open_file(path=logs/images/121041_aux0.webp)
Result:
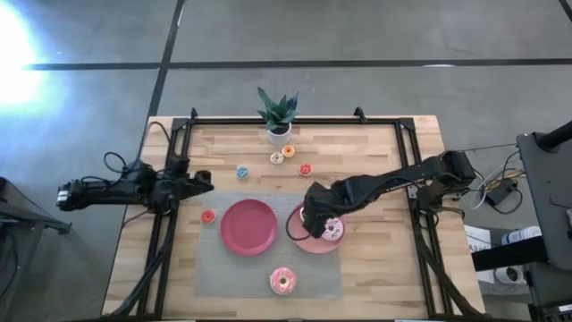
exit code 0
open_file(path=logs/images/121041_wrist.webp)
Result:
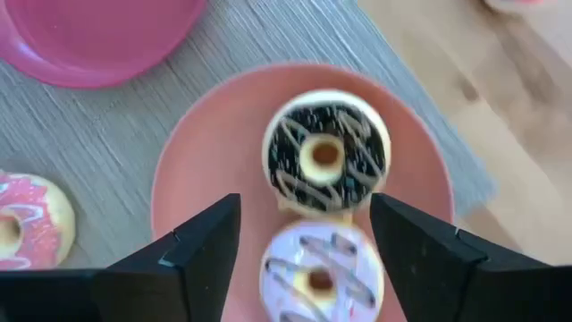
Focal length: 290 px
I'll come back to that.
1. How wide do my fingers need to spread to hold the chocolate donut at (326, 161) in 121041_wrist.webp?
7.7 cm.
